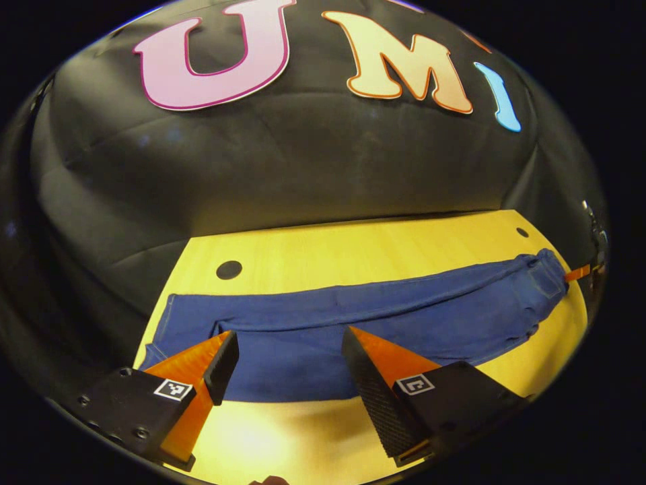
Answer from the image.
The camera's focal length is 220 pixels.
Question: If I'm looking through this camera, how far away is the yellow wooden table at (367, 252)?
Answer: 42.2cm

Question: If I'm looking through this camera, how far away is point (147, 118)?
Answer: 23.2cm

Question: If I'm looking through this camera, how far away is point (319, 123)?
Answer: 32.1cm

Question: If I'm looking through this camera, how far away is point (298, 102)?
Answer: 28.7cm

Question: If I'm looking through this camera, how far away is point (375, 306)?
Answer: 31.3cm

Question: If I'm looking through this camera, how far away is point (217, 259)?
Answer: 40.9cm

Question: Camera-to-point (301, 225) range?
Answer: 48.7cm

